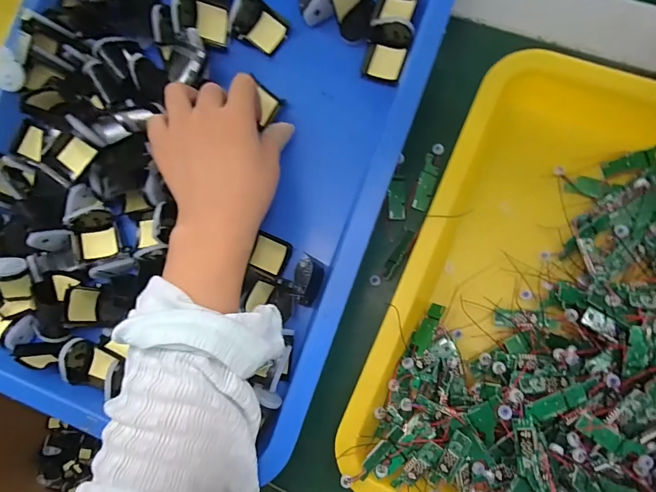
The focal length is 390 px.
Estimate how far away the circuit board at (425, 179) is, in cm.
30.1
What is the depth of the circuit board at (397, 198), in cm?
30.2
